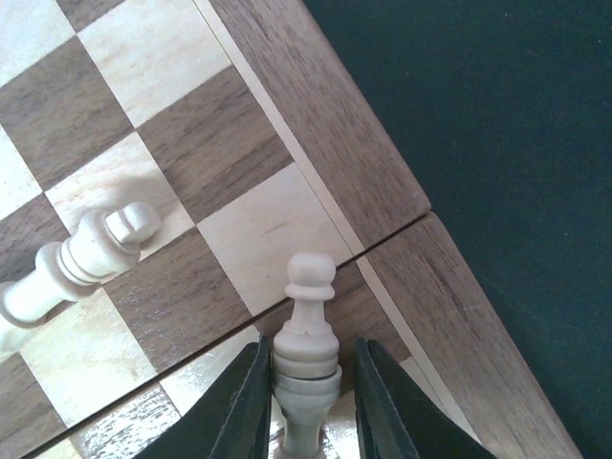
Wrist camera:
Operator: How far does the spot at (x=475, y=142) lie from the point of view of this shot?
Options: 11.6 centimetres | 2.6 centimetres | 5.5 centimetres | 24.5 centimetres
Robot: 11.6 centimetres
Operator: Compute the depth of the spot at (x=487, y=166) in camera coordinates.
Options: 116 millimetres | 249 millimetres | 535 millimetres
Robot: 116 millimetres
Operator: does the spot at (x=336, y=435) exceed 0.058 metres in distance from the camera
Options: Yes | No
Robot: Yes
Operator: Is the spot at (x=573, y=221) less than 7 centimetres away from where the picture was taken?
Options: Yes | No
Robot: No
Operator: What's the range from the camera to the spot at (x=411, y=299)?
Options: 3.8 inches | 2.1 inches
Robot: 3.8 inches
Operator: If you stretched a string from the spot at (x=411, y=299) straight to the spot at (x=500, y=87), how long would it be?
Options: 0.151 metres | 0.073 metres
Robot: 0.073 metres
